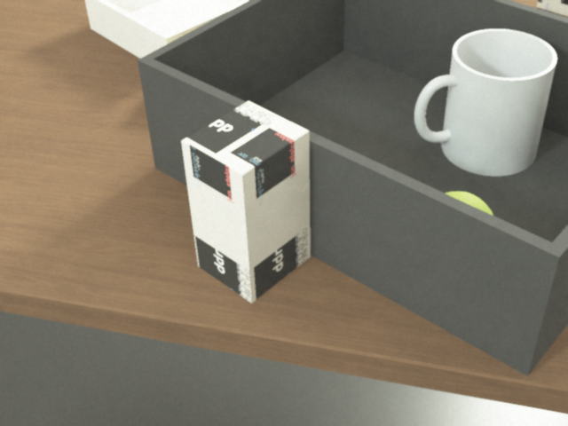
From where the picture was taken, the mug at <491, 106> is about 71.8 cm away.
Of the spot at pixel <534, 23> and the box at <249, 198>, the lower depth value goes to the box at <249, 198>.
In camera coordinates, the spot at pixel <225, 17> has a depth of 77.3 cm.
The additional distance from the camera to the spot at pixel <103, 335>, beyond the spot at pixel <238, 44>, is 67.7 cm.
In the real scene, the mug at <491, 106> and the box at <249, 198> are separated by 25.9 cm, point to point.
